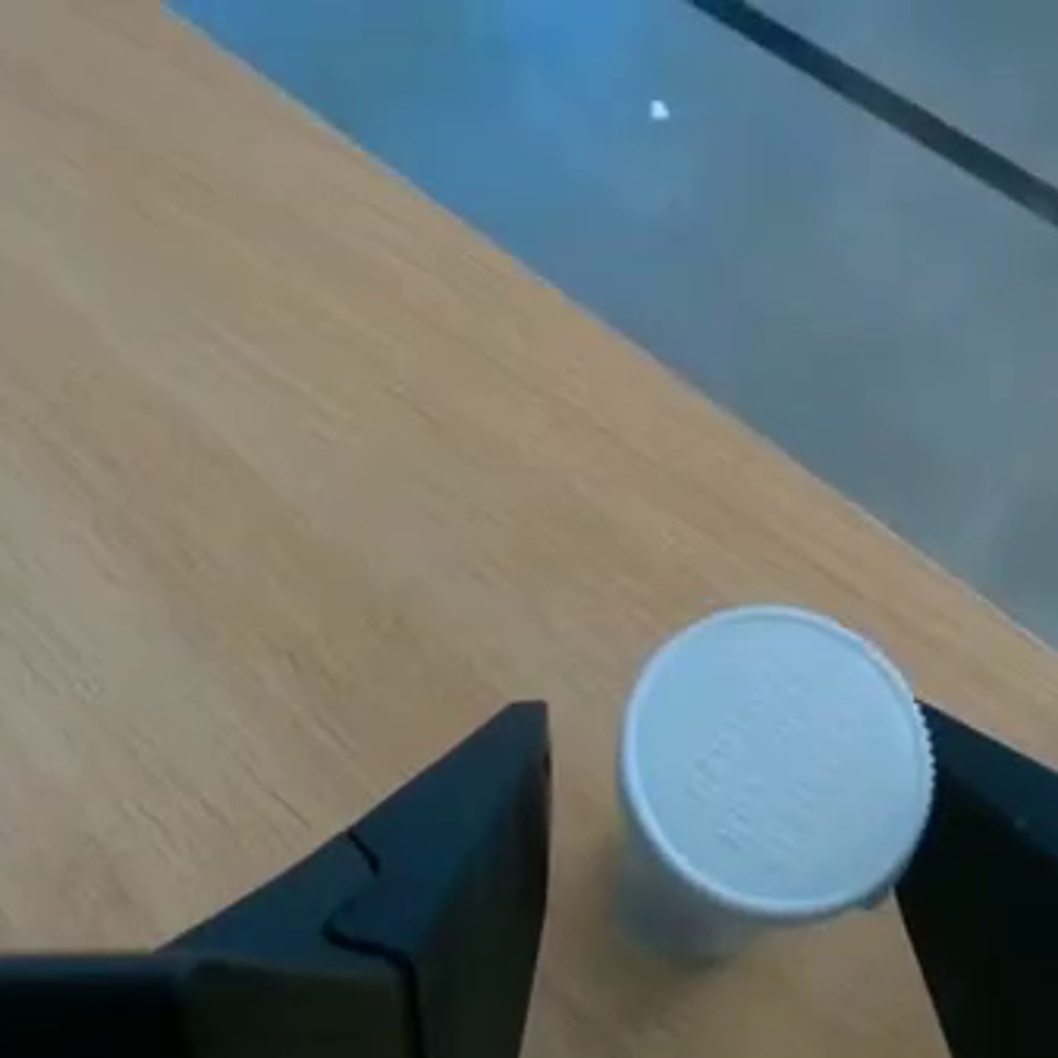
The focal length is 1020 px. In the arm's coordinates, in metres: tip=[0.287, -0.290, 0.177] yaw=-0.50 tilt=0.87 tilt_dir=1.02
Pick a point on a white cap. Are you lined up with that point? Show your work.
White cap: pixel (777, 751)
Spot straight below the gripper: (731, 740)
Offset right in the picture ≈ 0.000 m
Offset up in the picture ≈ -0.010 m
Picture right, in the arm's axes = (cos(yaw), sin(yaw)) = (cos(-0.50), sin(-0.50)) = (0.878, -0.479)
Picture up, in the arm's axes = (-sin(yaw), cos(yaw)) = (0.479, 0.878)
Move = offset right · picture right + offset up · picture up = 0.000 · (0.878, -0.479) + (-0.010) · (0.479, 0.878) = (-0.005, -0.009) m
Target = tip + move = (0.287, -0.290) + (-0.005, -0.009) = (0.282, -0.299) m
Distance to move = √((-0.005)² + (-0.009)²) = 0.010 m
Lined up (within 0.02 m)? 0.010 < 0.02, so yes
